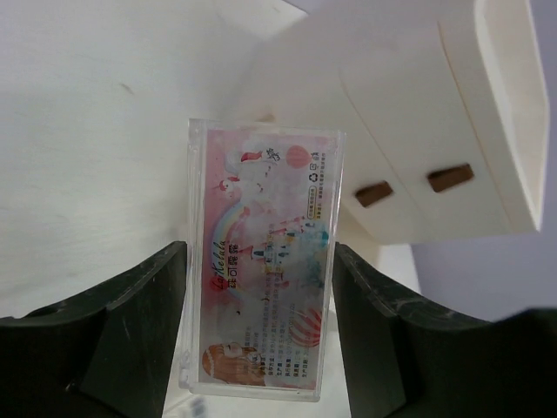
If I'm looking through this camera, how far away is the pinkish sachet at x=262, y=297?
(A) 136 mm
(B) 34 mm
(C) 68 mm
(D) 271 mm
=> A
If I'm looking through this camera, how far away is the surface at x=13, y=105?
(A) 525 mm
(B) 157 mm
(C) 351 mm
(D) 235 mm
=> D
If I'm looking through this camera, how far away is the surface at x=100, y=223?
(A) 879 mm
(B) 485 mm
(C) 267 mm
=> C
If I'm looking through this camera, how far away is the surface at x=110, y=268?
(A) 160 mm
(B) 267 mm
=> B
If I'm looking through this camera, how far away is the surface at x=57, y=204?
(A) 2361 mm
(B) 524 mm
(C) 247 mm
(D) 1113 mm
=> C
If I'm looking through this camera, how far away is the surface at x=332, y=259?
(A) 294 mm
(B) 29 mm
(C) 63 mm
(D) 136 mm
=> D
